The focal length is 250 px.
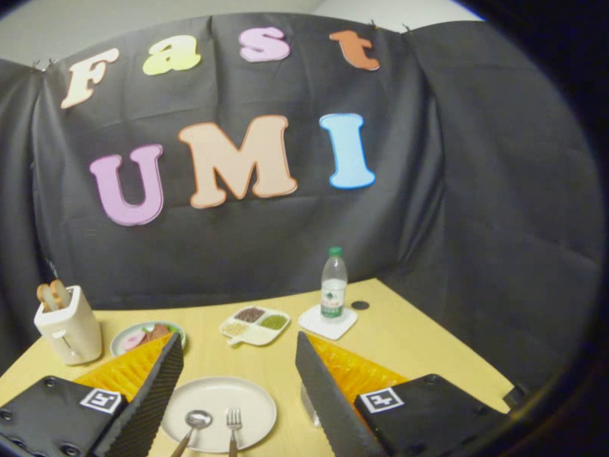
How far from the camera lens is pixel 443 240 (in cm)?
92.3

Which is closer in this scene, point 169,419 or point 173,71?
point 169,419

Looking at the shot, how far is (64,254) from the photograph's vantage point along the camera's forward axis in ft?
2.09

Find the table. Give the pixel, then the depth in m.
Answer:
(424, 339), 0.524 m

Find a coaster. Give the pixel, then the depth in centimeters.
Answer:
(328, 322), 62.4 centimeters

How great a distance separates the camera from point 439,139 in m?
0.86

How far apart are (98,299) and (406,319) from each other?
112.3cm

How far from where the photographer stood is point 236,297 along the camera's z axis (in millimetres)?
861

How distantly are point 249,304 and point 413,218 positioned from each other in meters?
0.70

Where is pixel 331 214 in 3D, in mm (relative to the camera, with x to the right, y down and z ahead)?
(97, -60, 895)

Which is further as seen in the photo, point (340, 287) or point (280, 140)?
point (280, 140)

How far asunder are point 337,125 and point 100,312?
1162mm

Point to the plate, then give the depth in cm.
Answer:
[254,405], 31.7 cm

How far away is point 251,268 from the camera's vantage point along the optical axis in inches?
33.81

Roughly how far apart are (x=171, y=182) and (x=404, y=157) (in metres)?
0.85

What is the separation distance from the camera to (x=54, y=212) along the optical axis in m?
0.60

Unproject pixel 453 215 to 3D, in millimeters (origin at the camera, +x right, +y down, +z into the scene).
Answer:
(607, -68, 872)

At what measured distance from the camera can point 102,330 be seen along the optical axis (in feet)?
1.65

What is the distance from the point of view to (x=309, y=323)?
0.62 m

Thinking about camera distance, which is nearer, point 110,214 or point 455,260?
point 110,214
